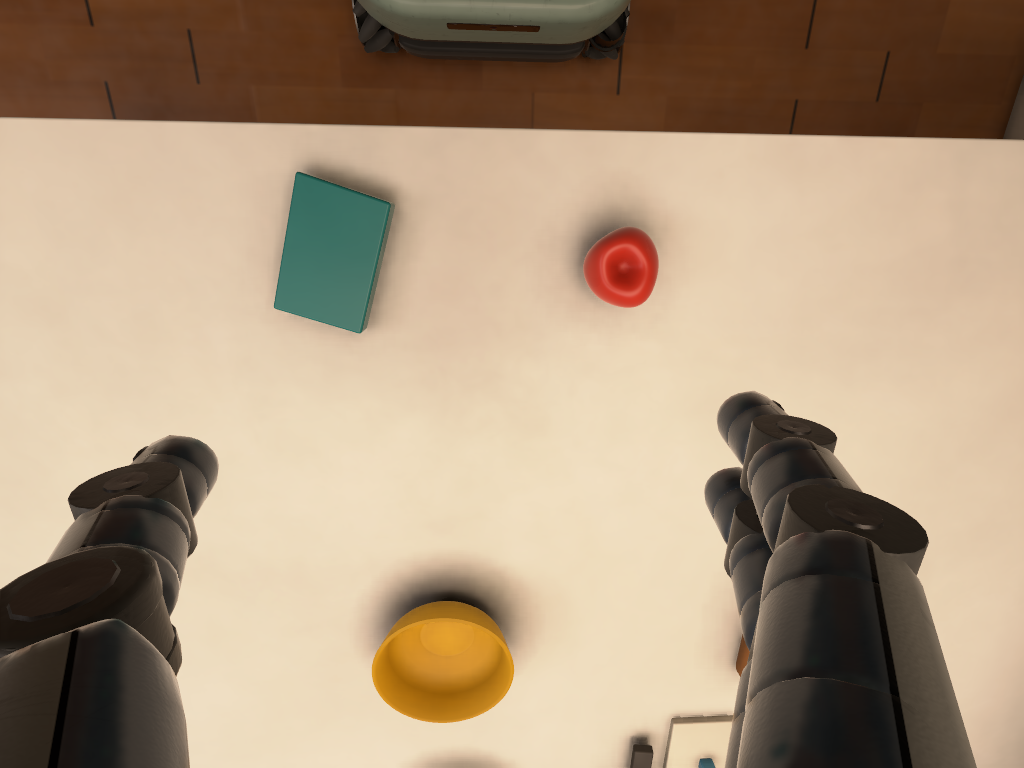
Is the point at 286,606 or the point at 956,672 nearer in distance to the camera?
the point at 286,606

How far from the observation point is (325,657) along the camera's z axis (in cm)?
44.3

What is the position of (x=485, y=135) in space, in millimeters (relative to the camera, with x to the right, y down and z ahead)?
(-17, -161, 303)

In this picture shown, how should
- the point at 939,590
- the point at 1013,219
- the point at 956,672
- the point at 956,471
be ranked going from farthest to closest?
the point at 956,672
the point at 939,590
the point at 956,471
the point at 1013,219

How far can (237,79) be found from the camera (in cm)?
89.2

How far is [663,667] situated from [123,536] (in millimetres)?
516

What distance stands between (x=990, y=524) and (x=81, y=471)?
0.783 metres

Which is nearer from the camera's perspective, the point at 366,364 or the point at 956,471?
the point at 366,364

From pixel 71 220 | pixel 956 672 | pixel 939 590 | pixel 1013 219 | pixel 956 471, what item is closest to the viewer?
pixel 71 220

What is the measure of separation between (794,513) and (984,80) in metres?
1.432

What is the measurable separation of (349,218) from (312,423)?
0.160 m

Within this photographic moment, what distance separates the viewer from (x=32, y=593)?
0.216ft

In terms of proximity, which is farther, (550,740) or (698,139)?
(550,740)

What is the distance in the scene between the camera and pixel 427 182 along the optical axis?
311 millimetres

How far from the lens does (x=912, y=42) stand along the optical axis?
0.928 m

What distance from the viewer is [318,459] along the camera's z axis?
37.4cm

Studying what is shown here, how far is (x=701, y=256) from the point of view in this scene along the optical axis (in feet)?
1.101

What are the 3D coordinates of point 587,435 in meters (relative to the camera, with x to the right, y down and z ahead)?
(0.061, 0.042, 0.379)

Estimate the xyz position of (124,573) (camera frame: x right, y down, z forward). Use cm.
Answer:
(-5.8, 2.9, 7.0)

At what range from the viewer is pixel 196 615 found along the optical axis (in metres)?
0.419

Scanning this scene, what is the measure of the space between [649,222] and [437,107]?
77.9 centimetres

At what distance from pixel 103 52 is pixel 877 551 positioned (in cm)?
130.8

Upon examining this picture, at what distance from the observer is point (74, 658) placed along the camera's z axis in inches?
2.22
